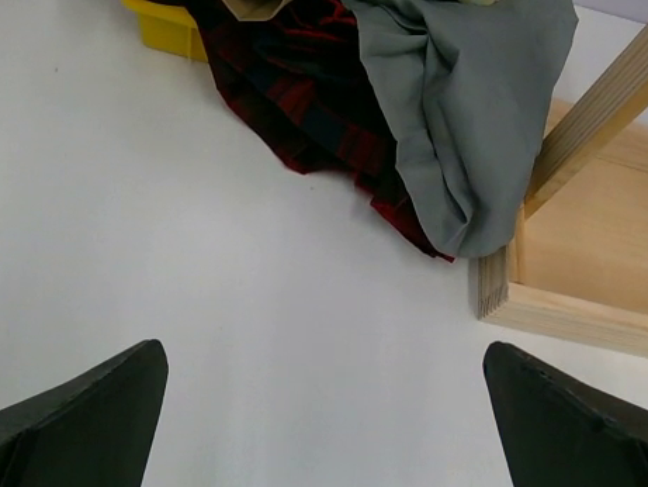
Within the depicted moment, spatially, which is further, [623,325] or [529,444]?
[623,325]

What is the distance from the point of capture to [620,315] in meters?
0.446

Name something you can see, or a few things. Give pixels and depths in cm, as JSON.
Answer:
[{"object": "yellow plastic bin", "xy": [159, 16], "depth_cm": 47.6}, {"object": "red-and-dark plaid fabric", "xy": [307, 95], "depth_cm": 46.1}, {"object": "grey cloth", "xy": [475, 95], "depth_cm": 41.4}]

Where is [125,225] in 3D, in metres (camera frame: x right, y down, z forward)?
(-0.158, -0.013, 0.442)

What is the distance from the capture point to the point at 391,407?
1.364 ft

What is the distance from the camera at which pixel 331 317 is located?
44.0 cm

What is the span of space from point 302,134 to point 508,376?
1.283 feet

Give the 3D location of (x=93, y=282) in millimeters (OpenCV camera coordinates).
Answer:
(-174, 30, 415)

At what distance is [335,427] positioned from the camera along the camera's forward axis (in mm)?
400

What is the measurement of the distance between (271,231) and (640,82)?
0.289 metres

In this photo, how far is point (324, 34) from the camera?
0.429 metres

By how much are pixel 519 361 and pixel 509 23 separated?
410 mm

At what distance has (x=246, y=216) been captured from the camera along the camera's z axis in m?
0.468

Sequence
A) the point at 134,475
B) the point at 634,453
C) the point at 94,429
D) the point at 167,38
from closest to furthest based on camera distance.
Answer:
the point at 634,453 → the point at 94,429 → the point at 134,475 → the point at 167,38

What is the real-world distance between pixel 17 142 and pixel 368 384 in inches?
13.65

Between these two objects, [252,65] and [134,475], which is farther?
[252,65]

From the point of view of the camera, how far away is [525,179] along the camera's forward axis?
418 mm

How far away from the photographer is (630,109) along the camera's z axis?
371 mm
